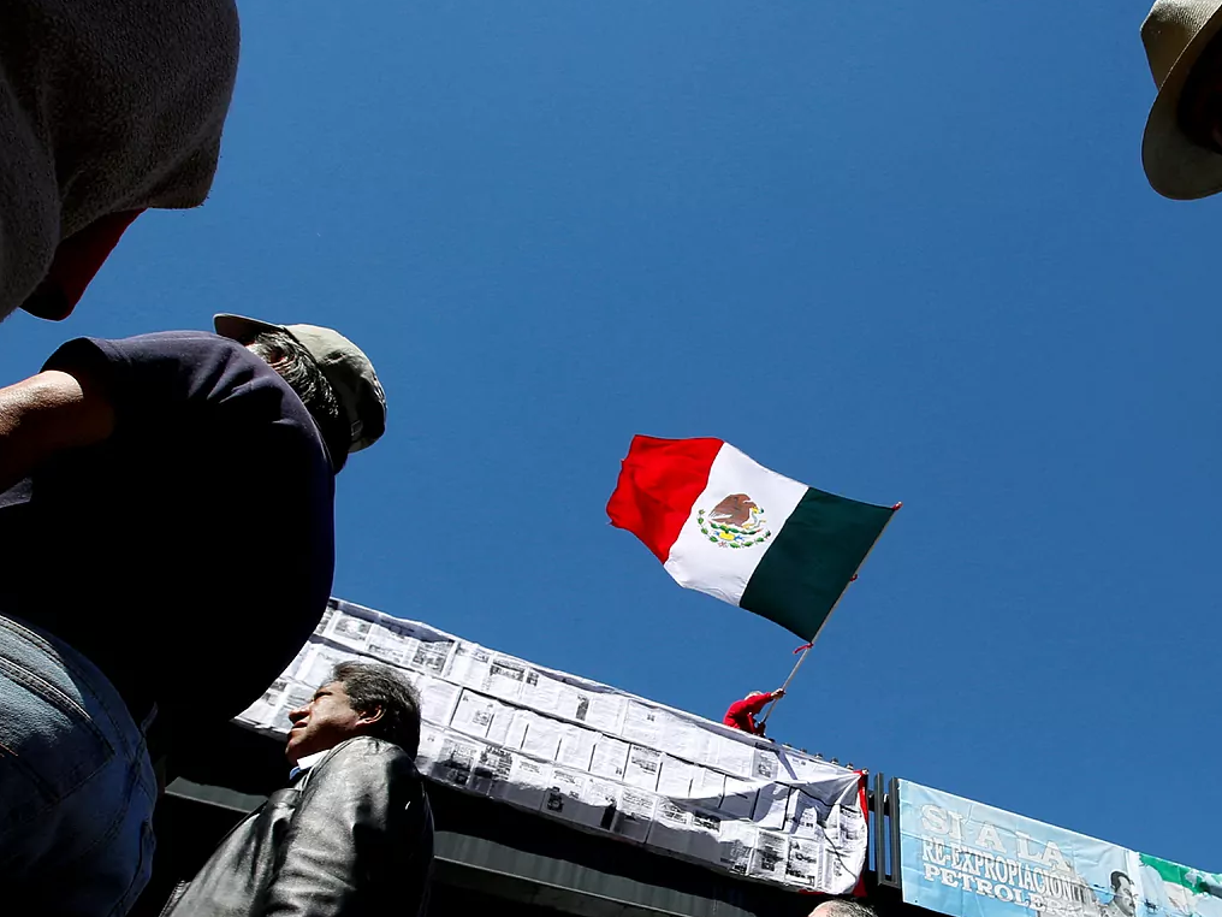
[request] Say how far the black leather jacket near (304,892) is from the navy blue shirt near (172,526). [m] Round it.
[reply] About 0.6 m, straight-line.
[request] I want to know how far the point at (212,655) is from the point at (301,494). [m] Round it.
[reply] 0.2 m
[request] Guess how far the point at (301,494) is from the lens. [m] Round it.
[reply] The camera is 1.3 m from the point at (301,494).
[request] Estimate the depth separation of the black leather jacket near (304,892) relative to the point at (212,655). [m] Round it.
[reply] My estimate is 0.2 m.
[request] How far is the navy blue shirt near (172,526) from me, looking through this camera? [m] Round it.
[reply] Somewhere near 1.2 m.
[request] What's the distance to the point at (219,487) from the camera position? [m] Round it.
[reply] It's 1.3 m away.
